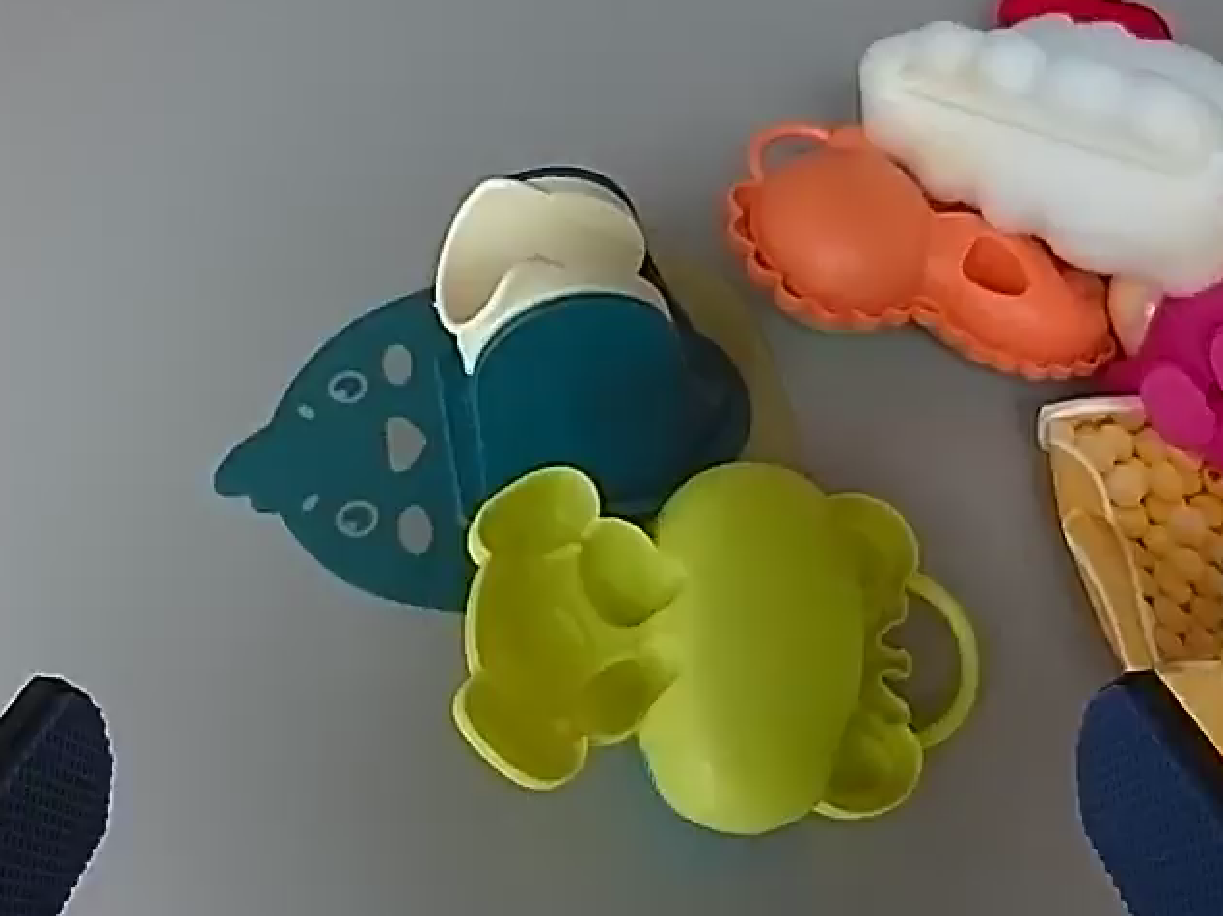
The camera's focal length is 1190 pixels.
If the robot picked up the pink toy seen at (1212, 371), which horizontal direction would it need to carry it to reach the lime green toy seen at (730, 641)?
Left.

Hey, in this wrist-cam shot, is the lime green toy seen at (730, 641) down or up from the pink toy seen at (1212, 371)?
Down.

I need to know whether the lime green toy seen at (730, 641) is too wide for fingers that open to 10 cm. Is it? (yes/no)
No.

